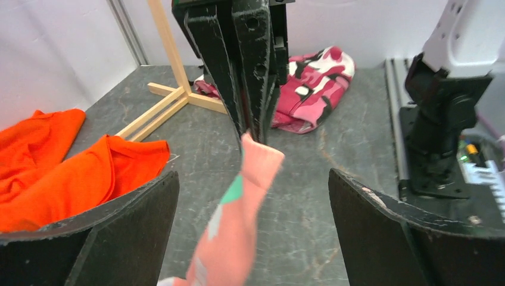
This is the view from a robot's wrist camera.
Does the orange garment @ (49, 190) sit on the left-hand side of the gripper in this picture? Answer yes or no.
Yes

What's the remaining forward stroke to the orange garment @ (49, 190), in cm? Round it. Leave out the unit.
11

